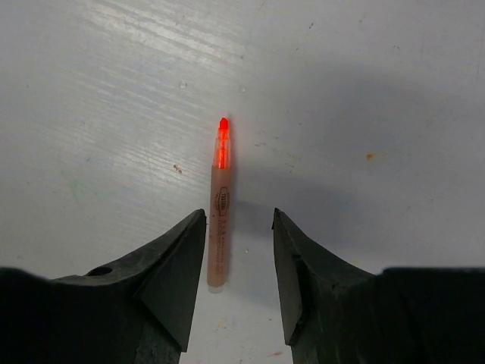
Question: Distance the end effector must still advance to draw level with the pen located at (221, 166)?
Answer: The axial distance from the jaws to the pen is 2.9cm.

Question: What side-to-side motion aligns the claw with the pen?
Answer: With respect to the gripper tips, the lateral displacement of the pen is 1.0cm left.

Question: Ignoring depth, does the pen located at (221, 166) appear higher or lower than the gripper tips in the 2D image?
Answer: The pen located at (221, 166) is higher in the 2D image.

